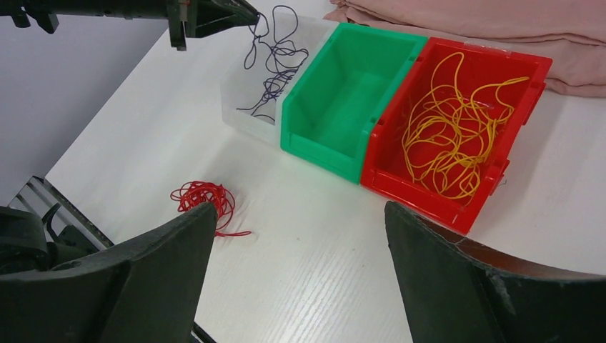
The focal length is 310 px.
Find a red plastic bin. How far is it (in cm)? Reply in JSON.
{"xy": [491, 66], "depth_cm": 31.9}
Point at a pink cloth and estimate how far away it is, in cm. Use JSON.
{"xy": [554, 28], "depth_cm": 36.0}
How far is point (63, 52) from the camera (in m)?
0.61
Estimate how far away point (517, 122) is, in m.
0.28
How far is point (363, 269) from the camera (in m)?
0.34
